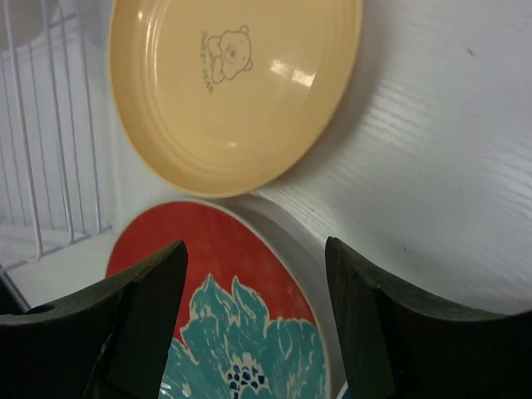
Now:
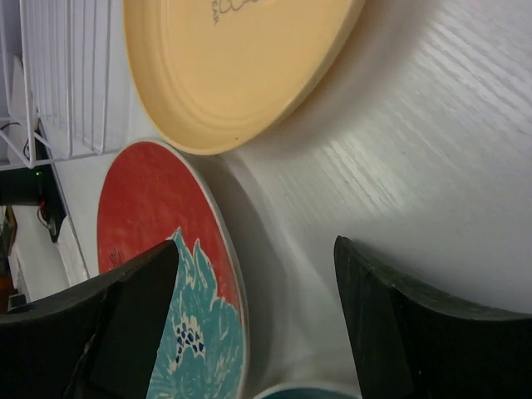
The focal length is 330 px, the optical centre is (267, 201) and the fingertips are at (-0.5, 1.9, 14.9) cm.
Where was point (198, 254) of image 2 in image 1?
[239, 290]
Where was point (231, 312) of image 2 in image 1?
[293, 325]
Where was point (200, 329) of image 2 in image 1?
[257, 361]
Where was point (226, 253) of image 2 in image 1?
[275, 271]
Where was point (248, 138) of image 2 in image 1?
[279, 172]
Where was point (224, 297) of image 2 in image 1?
[280, 316]
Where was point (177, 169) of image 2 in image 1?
[203, 218]
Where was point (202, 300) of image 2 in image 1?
[253, 332]
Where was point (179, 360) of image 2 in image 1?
out of view
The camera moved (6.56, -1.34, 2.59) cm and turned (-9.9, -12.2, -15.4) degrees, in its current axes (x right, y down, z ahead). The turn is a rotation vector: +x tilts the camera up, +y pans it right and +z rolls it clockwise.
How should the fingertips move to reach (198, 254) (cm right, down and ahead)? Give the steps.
Same point in image 1: (239, 290)
Lens distortion: small
Corrected for the turn = (239, 290) rotated by (9.9, 12.2, 15.4) degrees = (294, 230)
Shift in x = 294 - 198 = 96 px
Pixels from centre = 294 - 267 = 27 px
Depth = (focal length · move right - pixels from centre · move ahead) / shift = (330 · 6.56 - 27 · 2.59) / 96 = (2164.8 - 69.93) / 96 = 2094.87 / 96 = 21.8 cm
Right of the camera = (x - centre x) · depth / focal length = (198 - 267) · 21.8 / 330 = -4.6 cm
Down from the camera = (y - centre y) · depth / focal length = (254 - 201) · 21.8 / 330 = 3.5 cm
Offset = (right, down, depth) - fingertips = (-4.6, 3.5, 21.8) - (-0.5, 1.9, 14.9) = (-4.1, 1.6, 6.9) cm
If I closed now, would that point be between the fingertips? no
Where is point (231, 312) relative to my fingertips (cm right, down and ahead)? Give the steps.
Same point in image 1: (293, 325)
Lens distortion: small
Corrected for the turn = (293, 325) rotated by (9.9, 12.2, 15.4) degrees = (336, 278)
Shift in x = 336 - 231 = 105 px
Pixels from centre = 336 - 267 = 69 px
Depth = (focal length · move right - pixels from centre · move ahead) / shift = (330 · 6.56 - 69 · 2.59) / 105 = (2164.8 - 178.71) / 105 = 1986.09 / 105 = 18.9 cm
Right of the camera = (x - centre x) · depth / focal length = (231 - 267) · 18.9 / 330 = -2.1 cm
Down from the camera = (y - centre y) · depth / focal length = (312 - 201) · 18.9 / 330 = 6.4 cm
Offset = (right, down, depth) - fingertips = (-2.1, 6.4, 18.9) - (-0.5, 1.9, 14.9) = (-1.6, 4.5, 4.0) cm
If I closed now, would that point be between the fingertips? no
